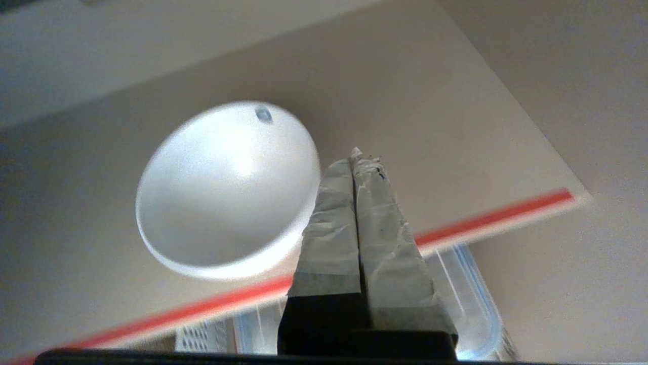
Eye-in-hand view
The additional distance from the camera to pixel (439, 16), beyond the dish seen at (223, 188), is 7.6 centimeters.
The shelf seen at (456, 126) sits 26.1 centimeters from the camera.
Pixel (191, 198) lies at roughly 23.8 centimeters from the camera.
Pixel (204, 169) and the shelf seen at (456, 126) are 20.4 centimeters apart.
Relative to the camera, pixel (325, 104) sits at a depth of 30.2 centimeters.
